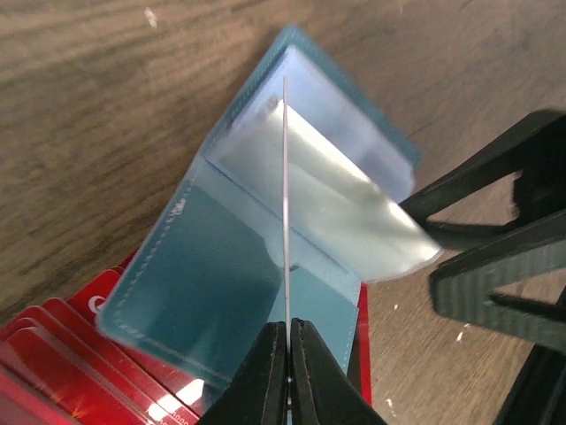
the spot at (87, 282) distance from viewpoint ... 0.125 meters.
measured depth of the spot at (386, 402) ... 0.190 meters.
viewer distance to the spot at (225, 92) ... 0.158 meters.
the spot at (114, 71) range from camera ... 0.135 meters.
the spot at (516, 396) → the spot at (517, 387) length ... 0.006 meters.
